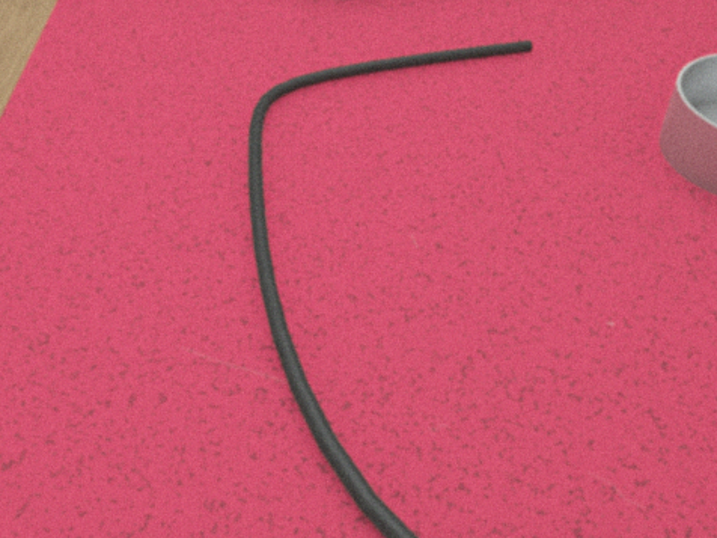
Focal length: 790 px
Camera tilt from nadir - 45°
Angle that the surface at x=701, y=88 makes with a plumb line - 1°
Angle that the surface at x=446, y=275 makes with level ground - 0°
